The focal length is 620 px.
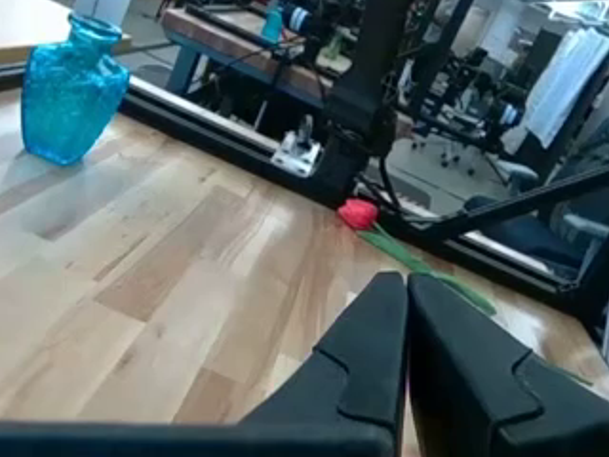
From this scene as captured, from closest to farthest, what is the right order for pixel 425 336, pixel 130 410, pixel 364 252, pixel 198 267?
1. pixel 425 336
2. pixel 130 410
3. pixel 198 267
4. pixel 364 252

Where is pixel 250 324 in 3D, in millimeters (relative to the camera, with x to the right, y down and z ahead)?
(-39, 70, 463)

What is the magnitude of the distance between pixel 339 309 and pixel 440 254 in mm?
267

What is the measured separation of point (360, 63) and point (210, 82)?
1.254 metres

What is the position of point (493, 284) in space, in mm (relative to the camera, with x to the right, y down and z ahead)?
(235, 69, 751)

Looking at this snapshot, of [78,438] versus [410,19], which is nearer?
[78,438]

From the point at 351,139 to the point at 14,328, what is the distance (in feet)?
1.536

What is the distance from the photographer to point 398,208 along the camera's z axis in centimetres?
77.6

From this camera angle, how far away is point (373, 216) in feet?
2.415

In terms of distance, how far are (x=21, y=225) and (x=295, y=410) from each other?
17.57 inches

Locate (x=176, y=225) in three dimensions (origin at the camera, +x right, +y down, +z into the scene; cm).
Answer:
(-11.2, -0.3, 55.6)

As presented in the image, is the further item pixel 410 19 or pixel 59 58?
pixel 410 19

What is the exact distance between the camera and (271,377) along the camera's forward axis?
1.367ft

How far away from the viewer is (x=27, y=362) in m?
0.345

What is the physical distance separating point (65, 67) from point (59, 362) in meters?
0.285

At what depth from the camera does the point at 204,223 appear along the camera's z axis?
1.912ft

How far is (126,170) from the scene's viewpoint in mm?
619

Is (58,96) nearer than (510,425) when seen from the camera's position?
No

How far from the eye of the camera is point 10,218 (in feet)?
1.511

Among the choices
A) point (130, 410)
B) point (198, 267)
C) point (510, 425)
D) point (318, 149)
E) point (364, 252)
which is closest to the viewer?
point (510, 425)

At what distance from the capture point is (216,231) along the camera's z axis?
576 mm

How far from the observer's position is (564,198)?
2.378 ft

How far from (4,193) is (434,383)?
475 millimetres
